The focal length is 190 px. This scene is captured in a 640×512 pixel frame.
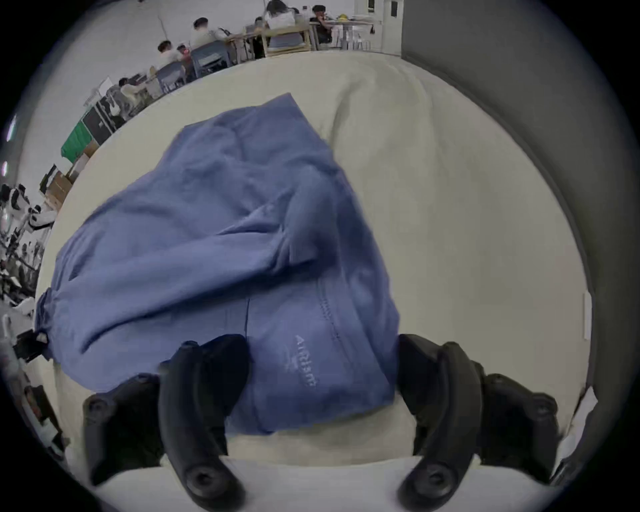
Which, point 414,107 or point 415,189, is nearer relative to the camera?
point 415,189

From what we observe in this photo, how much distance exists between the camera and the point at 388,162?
151mm

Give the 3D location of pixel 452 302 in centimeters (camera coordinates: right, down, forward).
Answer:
(8.7, 3.0, 10.2)

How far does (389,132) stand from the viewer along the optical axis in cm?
17.1

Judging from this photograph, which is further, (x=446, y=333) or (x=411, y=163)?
(x=411, y=163)

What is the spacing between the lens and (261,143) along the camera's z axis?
16.5 cm

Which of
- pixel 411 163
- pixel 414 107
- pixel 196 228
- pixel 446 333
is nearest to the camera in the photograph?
pixel 446 333

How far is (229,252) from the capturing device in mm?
103

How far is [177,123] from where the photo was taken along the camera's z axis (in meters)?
0.250

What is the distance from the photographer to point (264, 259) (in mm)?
98

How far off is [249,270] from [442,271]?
4.78 inches

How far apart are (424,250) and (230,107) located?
351 millimetres

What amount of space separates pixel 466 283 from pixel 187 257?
0.187m

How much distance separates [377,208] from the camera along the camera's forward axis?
0.432 ft

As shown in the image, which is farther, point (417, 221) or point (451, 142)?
point (451, 142)

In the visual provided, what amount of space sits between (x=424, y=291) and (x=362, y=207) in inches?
2.83

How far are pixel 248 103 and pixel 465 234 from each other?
13.48 inches

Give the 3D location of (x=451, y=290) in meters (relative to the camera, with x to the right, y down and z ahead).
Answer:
(0.088, 0.023, 0.105)

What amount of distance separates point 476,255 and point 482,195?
76 mm

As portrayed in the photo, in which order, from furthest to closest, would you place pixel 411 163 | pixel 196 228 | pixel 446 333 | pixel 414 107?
1. pixel 414 107
2. pixel 411 163
3. pixel 196 228
4. pixel 446 333

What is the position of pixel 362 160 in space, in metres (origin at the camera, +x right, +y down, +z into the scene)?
(0.038, -0.086, 0.153)

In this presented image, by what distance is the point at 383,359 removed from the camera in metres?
0.078

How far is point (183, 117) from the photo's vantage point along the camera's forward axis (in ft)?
0.848
